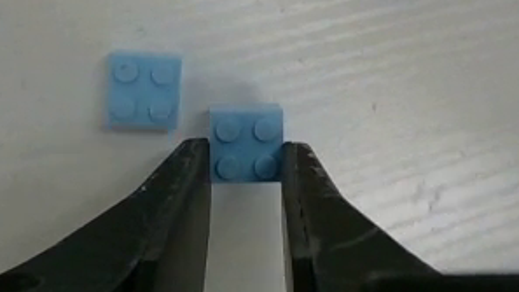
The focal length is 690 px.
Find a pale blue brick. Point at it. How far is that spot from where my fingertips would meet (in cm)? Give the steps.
Where the fingertips would meet: pixel (256, 157), depth ≈ 14.9 cm
Pale blue brick: pixel (245, 130), depth ≈ 15.4 cm
Forward = object depth − fingertip depth = 15.4 − 14.9 = 0.5 cm
Right of the fingertips ≈ -0.3 cm
Down from the fingertips ≈ -0.6 cm
Distance = √(forward² + right² + down²) = √(0.5² + (-0.3)² + (-0.6)²) = 0.8 cm
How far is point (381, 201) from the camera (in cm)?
17.0
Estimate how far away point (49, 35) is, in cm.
15.4
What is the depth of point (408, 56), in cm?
16.8
